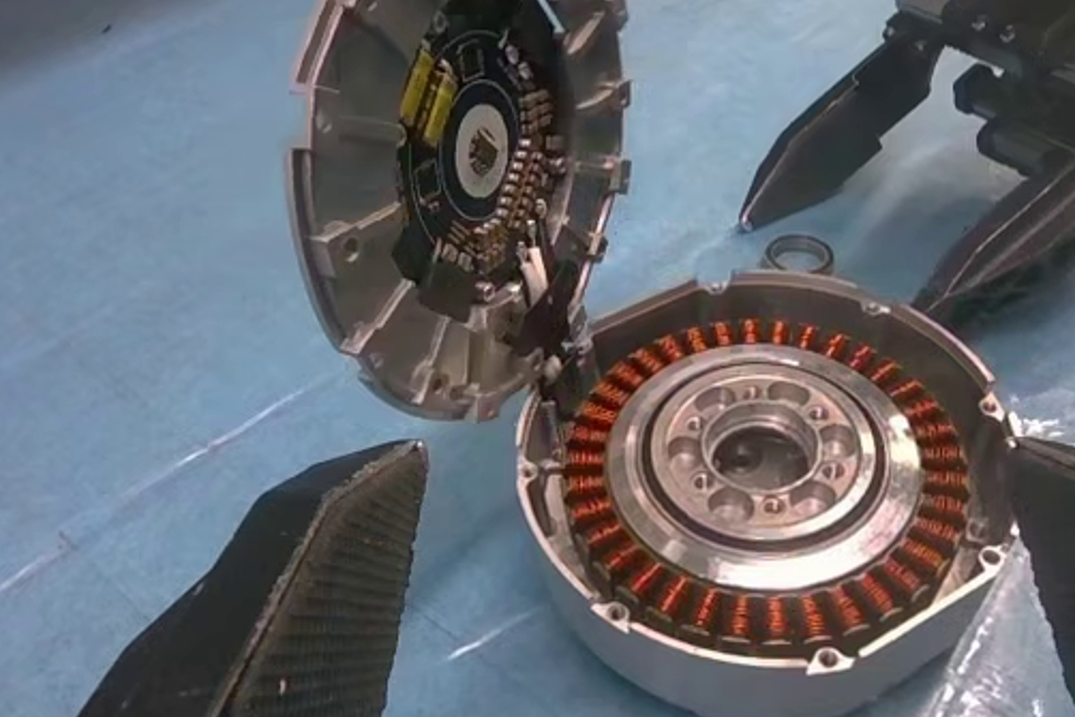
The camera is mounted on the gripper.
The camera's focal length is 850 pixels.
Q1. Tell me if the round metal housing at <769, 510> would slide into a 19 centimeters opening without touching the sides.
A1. Yes

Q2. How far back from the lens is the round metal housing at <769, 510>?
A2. 15.5 centimeters

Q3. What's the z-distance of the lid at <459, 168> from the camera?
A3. 14.4 centimeters

